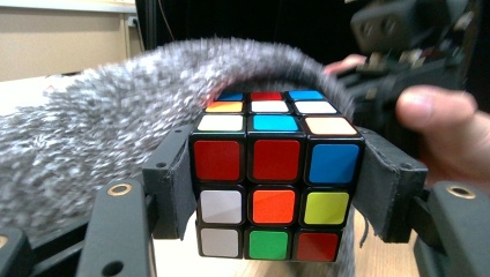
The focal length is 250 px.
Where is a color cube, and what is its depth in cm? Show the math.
Pixel: (276, 146)
Edges: (193, 176), (357, 176)
Apparent size = 357 − 193 = 164 px
Actual size ≈ 5.6 cm
Distance from the camera = focal length × actual size ÷ apparent size = 250 × 5.6 ÷ 164 = 8.5 cm
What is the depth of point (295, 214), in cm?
9.2
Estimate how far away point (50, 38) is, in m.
1.345
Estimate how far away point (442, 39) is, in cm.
15.5
